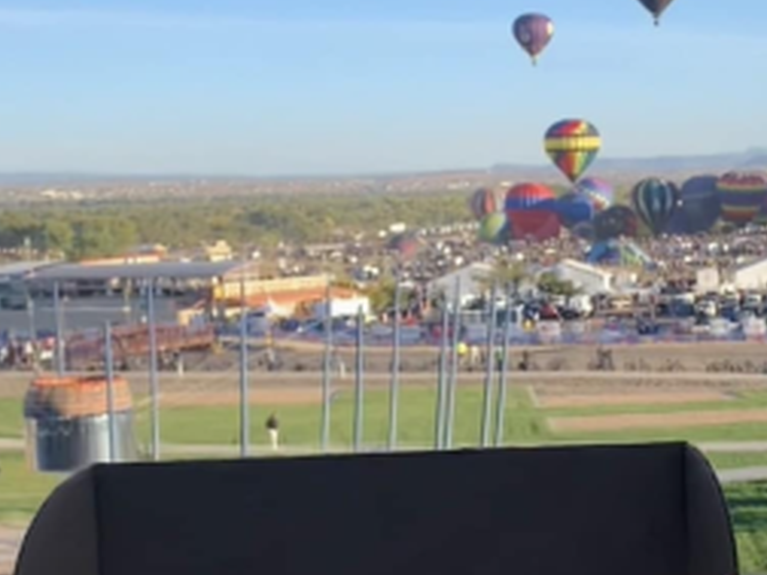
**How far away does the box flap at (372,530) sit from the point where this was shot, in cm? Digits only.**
105.0

